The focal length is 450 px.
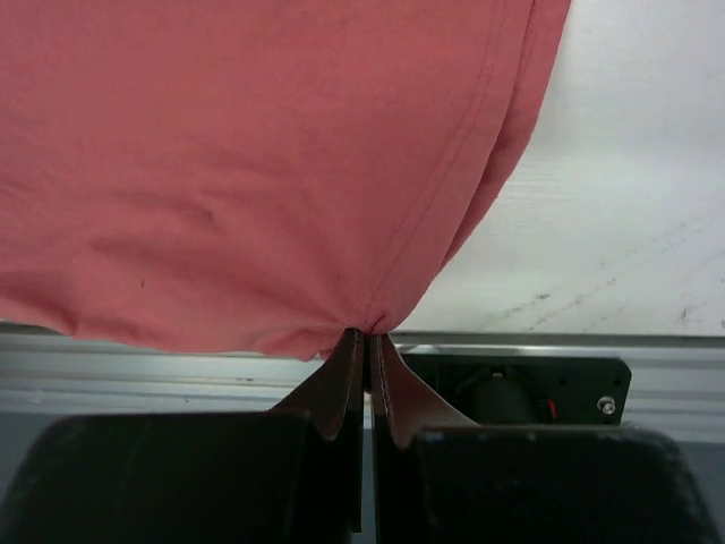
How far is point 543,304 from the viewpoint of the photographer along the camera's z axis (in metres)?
0.329

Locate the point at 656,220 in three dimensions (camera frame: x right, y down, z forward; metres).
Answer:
(0.188, -0.039, 0.292)

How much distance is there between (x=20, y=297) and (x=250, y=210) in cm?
19.1

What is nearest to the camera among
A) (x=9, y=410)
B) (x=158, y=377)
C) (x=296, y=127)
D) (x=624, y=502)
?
(x=624, y=502)

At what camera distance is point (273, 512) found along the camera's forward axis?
0.101ft

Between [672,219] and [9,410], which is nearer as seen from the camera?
[672,219]

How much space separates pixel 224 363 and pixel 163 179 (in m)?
0.165

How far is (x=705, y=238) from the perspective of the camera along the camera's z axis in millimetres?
294

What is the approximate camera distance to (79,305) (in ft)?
1.061

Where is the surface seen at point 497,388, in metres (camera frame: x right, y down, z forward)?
(0.092, 0.080, 0.326)

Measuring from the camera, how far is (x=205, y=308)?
0.303 meters

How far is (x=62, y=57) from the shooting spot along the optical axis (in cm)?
27.0

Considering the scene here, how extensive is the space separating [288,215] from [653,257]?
24.9cm

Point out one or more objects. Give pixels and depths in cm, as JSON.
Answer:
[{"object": "cloth", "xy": [249, 159], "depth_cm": 28.0}]

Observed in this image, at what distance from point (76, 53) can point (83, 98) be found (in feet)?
0.083

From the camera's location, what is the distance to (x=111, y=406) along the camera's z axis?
41.9 centimetres

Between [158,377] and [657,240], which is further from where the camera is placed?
[158,377]

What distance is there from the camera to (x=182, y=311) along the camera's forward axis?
306 millimetres
